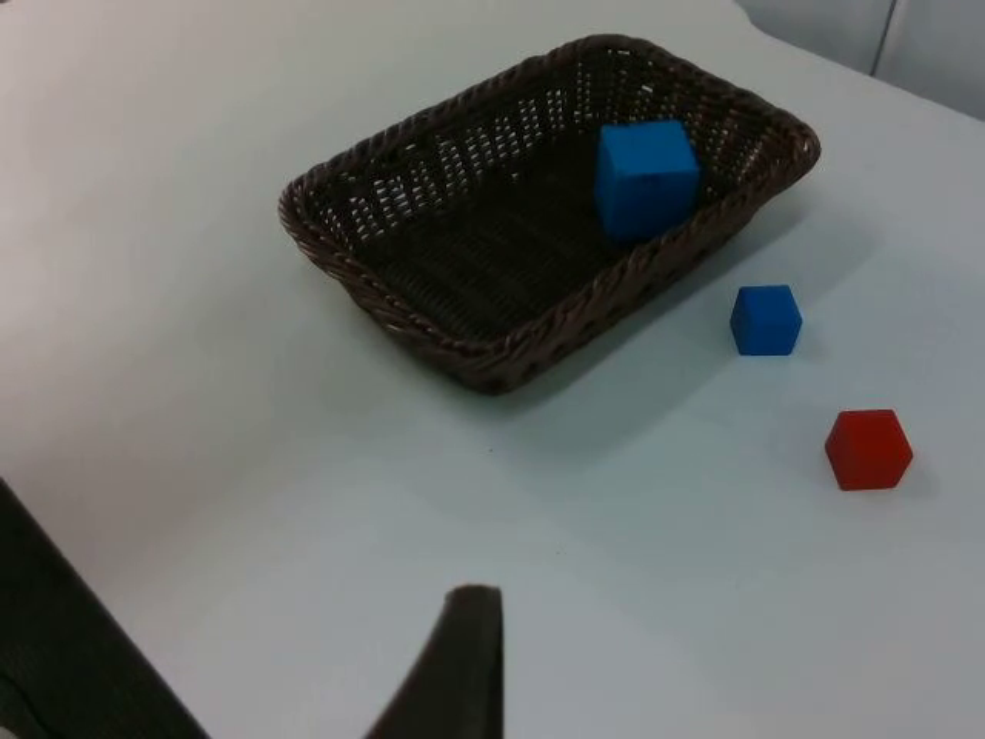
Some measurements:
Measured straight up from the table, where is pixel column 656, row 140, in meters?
~0.069 m.
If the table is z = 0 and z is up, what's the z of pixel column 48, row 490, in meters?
~0.000 m.
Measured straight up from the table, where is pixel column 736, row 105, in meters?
~0.065 m.
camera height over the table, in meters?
~0.390 m.
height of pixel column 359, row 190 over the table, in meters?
~0.053 m.
